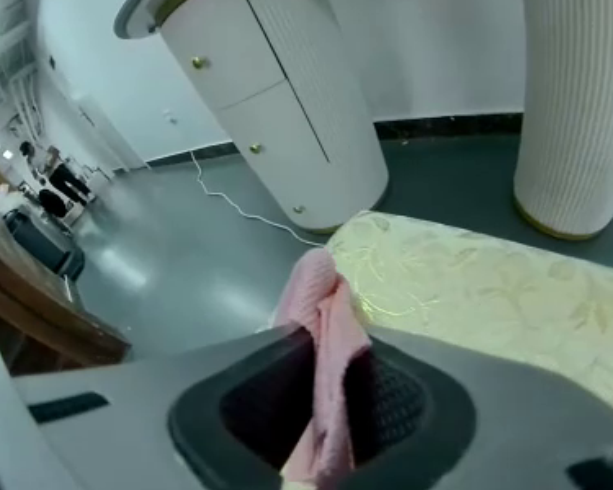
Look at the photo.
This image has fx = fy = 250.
Prompt: What depth would a depth sensor at the camera report for the surface at (x=126, y=191)? Give it in feet. Number only.
Response: 7.7

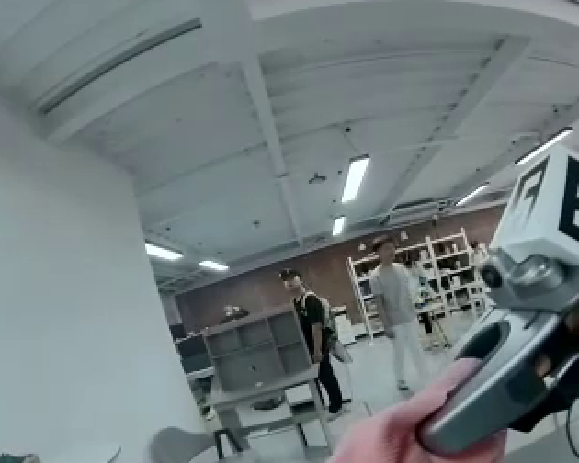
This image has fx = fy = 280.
Prompt: What depth would a depth sensor at the camera report for the pink cloth @ (x=405, y=445)? Give it in feet. Number only.
Response: 0.4

